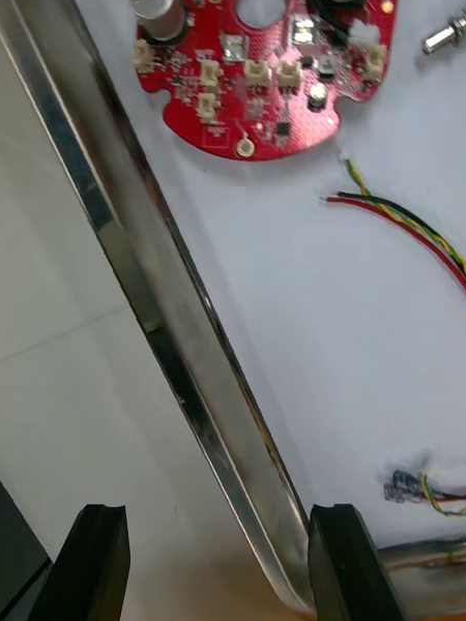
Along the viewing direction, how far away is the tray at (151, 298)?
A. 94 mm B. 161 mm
B
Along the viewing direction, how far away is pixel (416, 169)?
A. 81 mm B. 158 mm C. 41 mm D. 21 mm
B
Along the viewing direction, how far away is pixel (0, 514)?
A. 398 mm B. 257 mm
B
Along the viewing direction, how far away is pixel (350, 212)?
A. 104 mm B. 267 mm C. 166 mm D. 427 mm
C
